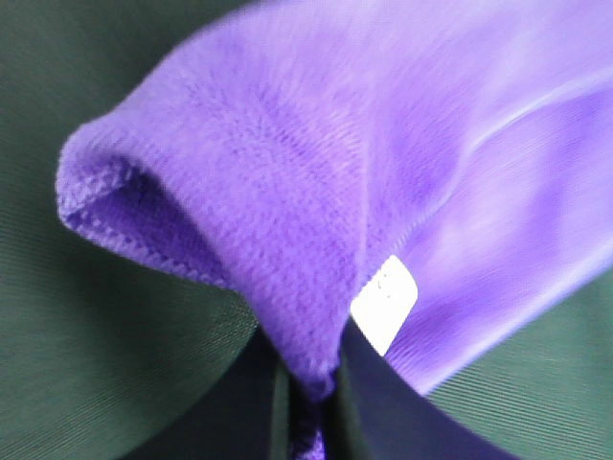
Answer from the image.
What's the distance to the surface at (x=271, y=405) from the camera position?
7 cm.

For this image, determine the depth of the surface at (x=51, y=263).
21 cm.

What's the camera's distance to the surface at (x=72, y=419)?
21 cm.

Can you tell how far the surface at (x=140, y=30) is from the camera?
22 cm.

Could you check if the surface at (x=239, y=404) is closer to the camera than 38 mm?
Nope.

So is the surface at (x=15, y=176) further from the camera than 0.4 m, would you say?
Nope.

